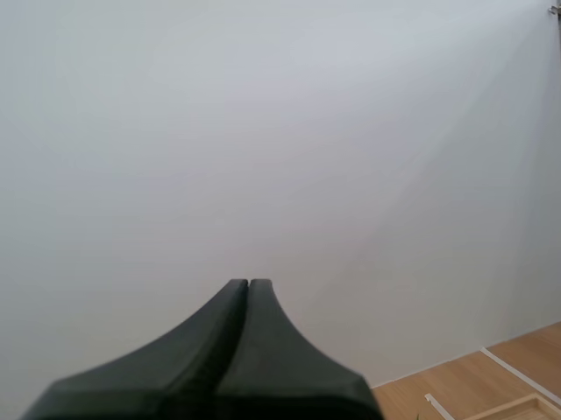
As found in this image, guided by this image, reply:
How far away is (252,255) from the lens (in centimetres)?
56.5

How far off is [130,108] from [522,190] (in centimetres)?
71.6

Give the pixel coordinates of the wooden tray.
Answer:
(534,408)

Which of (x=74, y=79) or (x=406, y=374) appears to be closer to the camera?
(x=74, y=79)

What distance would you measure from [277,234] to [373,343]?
28.0 cm

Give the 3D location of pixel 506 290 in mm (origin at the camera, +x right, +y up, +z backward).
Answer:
(440, -165, -676)

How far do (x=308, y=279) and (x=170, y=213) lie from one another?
0.832 feet

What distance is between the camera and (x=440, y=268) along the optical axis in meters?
0.640

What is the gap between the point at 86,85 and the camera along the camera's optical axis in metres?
0.476

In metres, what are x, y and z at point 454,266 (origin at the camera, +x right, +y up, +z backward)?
(0.320, -0.112, -0.646)

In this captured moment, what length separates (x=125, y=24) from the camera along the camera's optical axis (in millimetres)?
476

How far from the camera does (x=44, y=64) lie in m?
0.462

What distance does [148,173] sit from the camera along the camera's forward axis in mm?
512

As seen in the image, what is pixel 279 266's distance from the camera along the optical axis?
1.892ft

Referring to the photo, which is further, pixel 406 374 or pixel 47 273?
pixel 406 374

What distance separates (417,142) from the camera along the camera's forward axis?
1.966 feet

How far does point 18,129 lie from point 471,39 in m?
0.731
